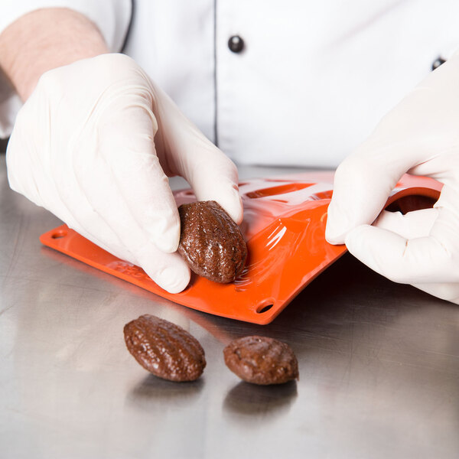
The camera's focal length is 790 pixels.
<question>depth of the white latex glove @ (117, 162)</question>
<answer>361 millimetres</answer>
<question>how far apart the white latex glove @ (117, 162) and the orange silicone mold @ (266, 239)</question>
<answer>79 millimetres</answer>
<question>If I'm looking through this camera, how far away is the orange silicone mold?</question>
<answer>373 millimetres</answer>
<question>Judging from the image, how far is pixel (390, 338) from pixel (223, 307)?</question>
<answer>73 millimetres</answer>
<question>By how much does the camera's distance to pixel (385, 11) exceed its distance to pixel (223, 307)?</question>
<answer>101 millimetres</answer>
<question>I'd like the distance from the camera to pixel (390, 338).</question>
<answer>338 millimetres</answer>
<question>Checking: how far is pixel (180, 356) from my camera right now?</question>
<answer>310 millimetres</answer>
